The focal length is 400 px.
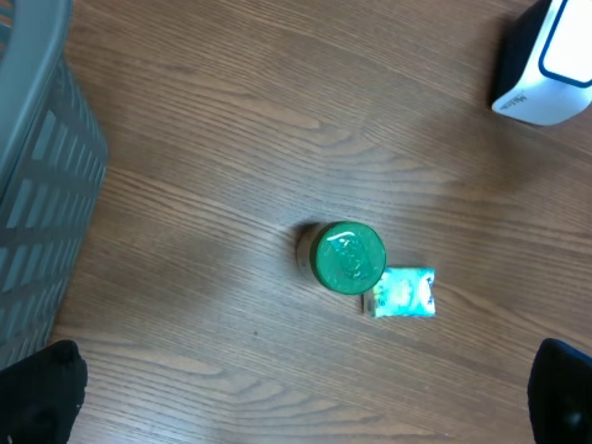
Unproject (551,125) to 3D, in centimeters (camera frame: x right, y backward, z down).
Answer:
(31.3, -49.9, -11.9)

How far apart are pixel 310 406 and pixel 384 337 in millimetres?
110

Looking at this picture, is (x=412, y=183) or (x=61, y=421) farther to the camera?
(x=412, y=183)

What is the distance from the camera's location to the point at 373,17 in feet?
1.51

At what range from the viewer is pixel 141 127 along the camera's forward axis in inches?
15.95

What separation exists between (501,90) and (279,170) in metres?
0.27

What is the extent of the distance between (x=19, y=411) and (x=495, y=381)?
51.3cm

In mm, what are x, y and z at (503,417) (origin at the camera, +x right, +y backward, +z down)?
(242, -473, 229)

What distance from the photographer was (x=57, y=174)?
235 mm

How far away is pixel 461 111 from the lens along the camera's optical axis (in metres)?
0.48

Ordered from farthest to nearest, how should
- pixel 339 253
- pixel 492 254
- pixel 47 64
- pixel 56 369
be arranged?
pixel 492 254 → pixel 339 253 → pixel 47 64 → pixel 56 369

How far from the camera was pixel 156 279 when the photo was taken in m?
0.40

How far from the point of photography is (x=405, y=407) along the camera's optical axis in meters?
0.45

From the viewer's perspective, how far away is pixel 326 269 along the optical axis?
0.35 metres

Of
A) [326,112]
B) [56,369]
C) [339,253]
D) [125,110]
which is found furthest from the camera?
[326,112]

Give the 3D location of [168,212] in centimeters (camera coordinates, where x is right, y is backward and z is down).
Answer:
(-13.1, -40.7, -0.9)

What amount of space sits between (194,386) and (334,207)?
0.24 meters

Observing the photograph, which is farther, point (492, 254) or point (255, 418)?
point (492, 254)

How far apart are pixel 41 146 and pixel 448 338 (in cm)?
43.8

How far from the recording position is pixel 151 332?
40.0 cm

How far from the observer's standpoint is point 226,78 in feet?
1.39

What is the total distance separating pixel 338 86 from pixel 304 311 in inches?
9.84

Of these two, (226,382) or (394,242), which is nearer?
(226,382)
